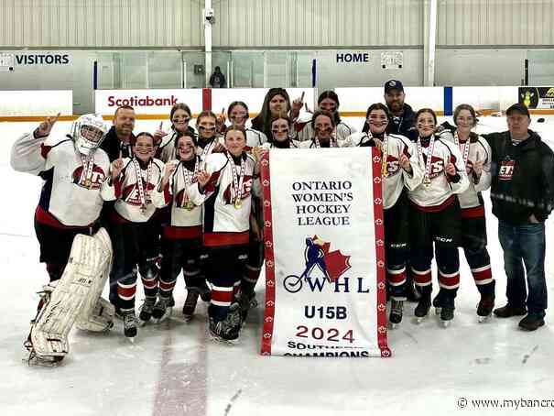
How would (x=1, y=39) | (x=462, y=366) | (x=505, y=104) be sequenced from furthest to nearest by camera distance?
(x=1, y=39)
(x=505, y=104)
(x=462, y=366)

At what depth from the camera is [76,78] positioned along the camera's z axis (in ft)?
63.3

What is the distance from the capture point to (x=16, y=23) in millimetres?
19059

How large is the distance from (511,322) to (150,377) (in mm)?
2079

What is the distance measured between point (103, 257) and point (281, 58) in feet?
49.4

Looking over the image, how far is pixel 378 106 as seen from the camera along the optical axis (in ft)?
12.9

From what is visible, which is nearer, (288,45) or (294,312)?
(294,312)

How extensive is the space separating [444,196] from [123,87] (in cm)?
1478

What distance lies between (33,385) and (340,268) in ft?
5.17

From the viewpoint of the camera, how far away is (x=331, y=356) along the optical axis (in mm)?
3627

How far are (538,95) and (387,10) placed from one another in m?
5.21

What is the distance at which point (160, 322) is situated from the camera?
421 centimetres

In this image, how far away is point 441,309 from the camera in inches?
163

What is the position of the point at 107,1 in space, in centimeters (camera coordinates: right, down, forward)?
(-445, -543, 1905)

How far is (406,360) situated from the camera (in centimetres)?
357

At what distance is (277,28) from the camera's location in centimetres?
1928

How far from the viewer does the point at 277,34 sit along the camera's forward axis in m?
19.3

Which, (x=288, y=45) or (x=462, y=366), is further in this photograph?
(x=288, y=45)

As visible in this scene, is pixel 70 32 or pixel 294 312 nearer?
pixel 294 312

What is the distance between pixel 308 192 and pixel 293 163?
171 mm

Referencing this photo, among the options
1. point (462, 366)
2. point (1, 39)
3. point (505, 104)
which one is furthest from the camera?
point (1, 39)

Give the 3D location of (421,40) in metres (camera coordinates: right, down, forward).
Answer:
(3.90, -4.50, 19.40)

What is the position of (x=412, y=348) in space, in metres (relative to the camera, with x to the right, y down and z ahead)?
(0.70, 0.73, 3.74)
